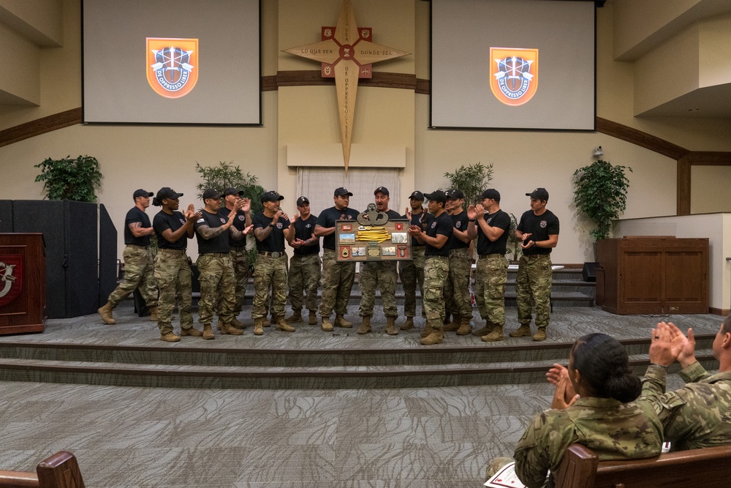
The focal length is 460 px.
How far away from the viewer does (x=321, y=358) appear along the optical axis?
460cm

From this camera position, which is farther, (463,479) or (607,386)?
(463,479)

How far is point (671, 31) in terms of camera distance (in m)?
8.63

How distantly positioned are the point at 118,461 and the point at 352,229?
124 inches

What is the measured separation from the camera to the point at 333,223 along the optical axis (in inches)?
227

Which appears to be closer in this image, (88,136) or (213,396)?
(213,396)

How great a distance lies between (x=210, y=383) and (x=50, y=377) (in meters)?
1.61

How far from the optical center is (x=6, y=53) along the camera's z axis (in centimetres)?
852

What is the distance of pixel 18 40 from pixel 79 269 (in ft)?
17.7

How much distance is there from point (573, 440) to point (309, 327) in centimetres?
450

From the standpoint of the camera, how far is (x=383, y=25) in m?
9.46

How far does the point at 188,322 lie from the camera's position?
17.2 feet

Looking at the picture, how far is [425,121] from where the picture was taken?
32.3 ft

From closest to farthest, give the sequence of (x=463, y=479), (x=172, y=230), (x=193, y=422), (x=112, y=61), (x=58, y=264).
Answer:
(x=463, y=479), (x=193, y=422), (x=172, y=230), (x=58, y=264), (x=112, y=61)

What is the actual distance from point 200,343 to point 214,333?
0.49 metres

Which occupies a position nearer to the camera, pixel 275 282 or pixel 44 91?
pixel 275 282

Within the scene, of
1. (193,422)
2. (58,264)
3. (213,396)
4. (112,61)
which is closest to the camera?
(193,422)

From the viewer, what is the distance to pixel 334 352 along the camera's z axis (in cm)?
460

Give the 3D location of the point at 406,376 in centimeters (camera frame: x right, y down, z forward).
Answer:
(39, 125, 435)

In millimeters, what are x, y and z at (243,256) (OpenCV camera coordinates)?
(-1582, 162, 5988)

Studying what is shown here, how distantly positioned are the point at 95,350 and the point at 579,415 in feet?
15.7

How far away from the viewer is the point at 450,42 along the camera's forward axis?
9.66m

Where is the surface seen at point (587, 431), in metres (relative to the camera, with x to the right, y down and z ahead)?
(0.72, 0.61, 1.50)
